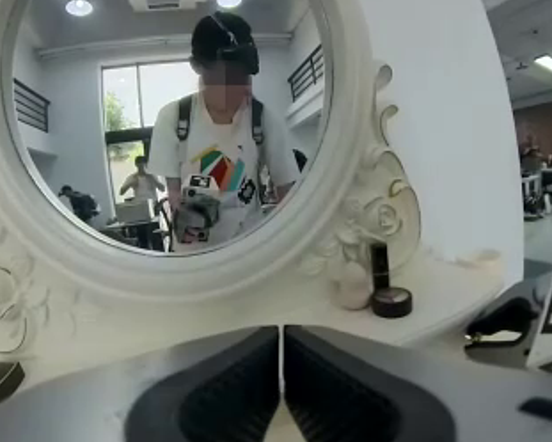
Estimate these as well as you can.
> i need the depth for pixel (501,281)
30.2 centimetres.
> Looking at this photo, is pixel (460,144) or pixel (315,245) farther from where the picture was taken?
Pixel (460,144).
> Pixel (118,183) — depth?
30.0 centimetres.
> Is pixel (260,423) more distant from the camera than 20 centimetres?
Nope.
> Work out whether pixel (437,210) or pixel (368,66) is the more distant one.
Pixel (437,210).
